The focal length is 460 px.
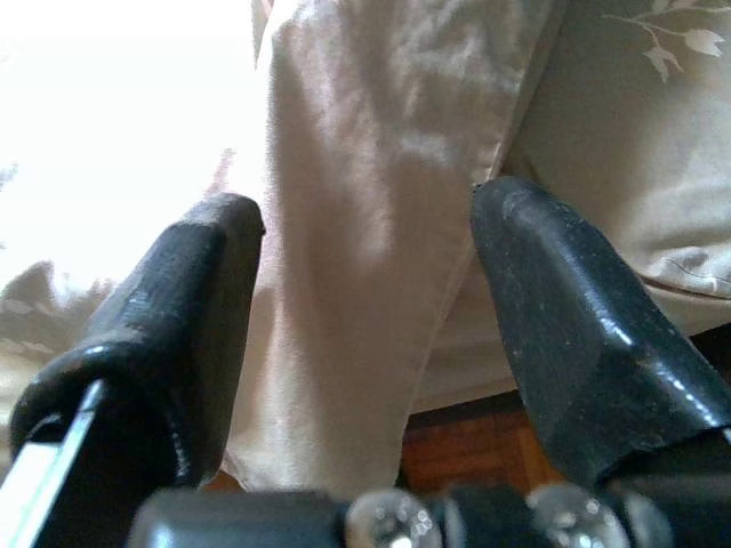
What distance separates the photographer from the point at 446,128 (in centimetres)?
16.4

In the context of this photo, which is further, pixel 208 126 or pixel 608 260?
pixel 208 126

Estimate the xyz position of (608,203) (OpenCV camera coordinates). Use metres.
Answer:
(0.137, -0.035, 0.255)

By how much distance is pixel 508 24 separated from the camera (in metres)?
0.18

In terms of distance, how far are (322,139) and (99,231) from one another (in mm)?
90

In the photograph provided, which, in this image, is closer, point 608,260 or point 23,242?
point 608,260

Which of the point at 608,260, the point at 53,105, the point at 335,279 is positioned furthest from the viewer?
the point at 53,105

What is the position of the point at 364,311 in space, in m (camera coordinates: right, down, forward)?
(0.000, 0.015, 0.159)

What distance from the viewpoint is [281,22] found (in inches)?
5.88

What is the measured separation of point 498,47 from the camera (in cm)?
17.5

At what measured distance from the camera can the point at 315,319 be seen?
0.15 meters

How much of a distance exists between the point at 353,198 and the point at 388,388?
0.236ft

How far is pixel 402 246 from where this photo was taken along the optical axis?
16.0 cm

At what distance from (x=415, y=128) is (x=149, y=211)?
0.10 metres

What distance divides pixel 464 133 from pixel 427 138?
16mm

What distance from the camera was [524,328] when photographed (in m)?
0.07

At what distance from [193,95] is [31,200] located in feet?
0.27

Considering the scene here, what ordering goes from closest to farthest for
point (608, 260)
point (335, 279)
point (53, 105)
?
point (608, 260) → point (335, 279) → point (53, 105)

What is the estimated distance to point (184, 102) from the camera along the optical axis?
16.6cm

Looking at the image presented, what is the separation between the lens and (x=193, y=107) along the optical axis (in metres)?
0.16

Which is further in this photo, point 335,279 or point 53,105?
point 53,105

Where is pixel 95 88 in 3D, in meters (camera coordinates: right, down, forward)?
(-0.111, -0.074, 0.189)
